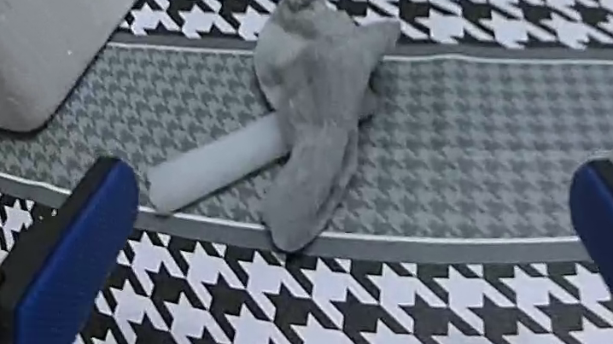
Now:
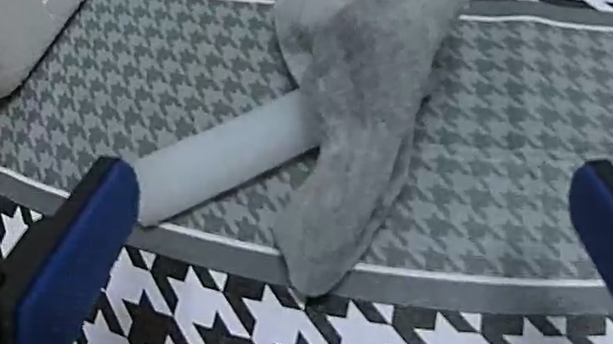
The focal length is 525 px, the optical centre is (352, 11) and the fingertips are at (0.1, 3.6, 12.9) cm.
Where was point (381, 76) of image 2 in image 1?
[332, 91]
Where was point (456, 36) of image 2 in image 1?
[393, 72]
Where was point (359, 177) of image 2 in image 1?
[320, 159]
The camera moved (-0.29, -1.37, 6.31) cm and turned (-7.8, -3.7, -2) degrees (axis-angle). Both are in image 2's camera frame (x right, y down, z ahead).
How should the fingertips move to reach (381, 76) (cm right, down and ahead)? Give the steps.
Same point in image 1: (332, 91)
Lens distortion: small
Without the rotation = (332, 91) rotated by (7.8, 3.7, 2) degrees = (364, 19)
Shift in y = 19 - 76 = -57 px
Pixels from centre = 19 - 11 = 8 px
Depth = (focal length * move down - pixels from centre * move ahead) / shift = (525 * (-1.37) - 8 * 6.31) / (-57) = (-719.25 - 50.48) / (-57) = -769.73 / (-57) = 13.5 cm
Right of the camera = (x - centre x) * depth / focal length = (381 - 352) * 13.5 / 525 = 0.7 cm
Down from the camera = (y - centre y) * depth / focal length = (76 - 11) * 13.5 / 525 = 1.7 cm
Offset = (right, down, depth) - fingertips = (0.7, 1.7, 13.5) - (0.1, 3.6, 12.9) = (0.6, -1.9, 0.6) cm
Between the fingers? maybe
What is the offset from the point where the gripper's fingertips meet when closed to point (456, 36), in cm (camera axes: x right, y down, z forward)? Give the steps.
Same point in image 1: (393, 72)
Lens distortion: small
Without the rotation = (393, 72) rotated by (7.8, 3.7, 2) degrees = (426, 2)
Shift in y = 2 - 36 = -34 px
Pixels from centre = 2 - 11 = -9 px
Depth = (focal length * move down - pixels from centre * move ahead) / shift = (525 * (-1.37) - (-9) * 6.31) / (-34) = (-719.25 - (-56.79)) / (-34) = -662.46 / (-34) = 19.5 cm
Right of the camera = (x - centre x) * depth / focal length = (456 - 352) * 19.5 / 525 = 3.9 cm
Down from the camera = (y - centre y) * depth / focal length = (36 - 11) * 19.5 / 525 = 0.9 cm
Offset = (right, down, depth) - fingertips = (3.9, 0.9, 19.5) - (0.1, 3.6, 12.9) = (3.8, -2.7, 6.6) cm
Between the fingers? no
